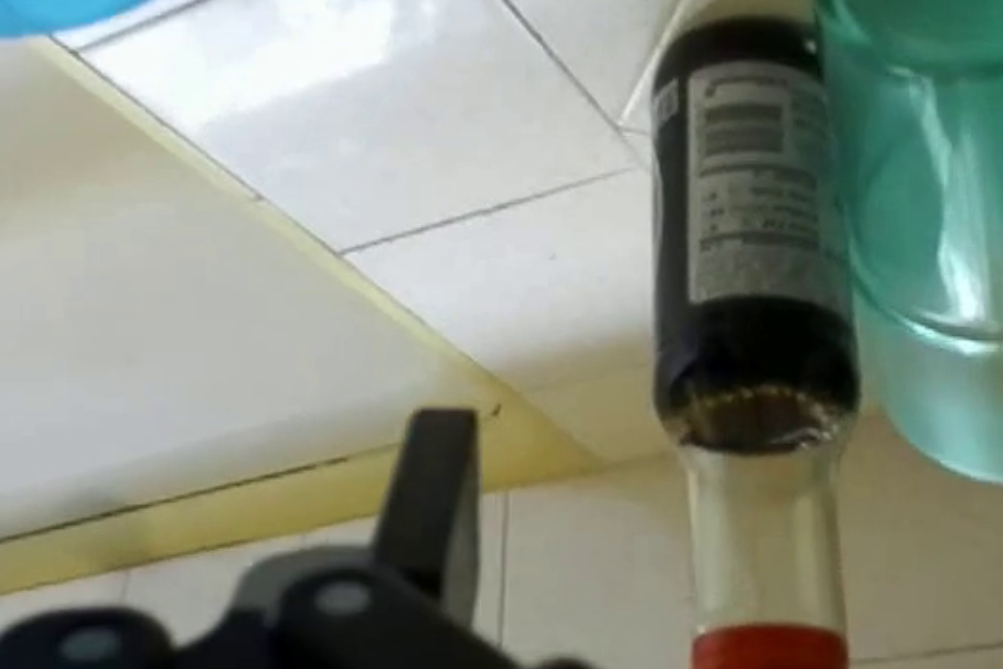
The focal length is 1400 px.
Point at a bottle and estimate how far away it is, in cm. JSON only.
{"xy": [755, 385], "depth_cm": 28.9}
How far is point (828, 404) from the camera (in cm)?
29.5
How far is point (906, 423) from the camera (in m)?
0.353
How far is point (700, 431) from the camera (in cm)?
29.9
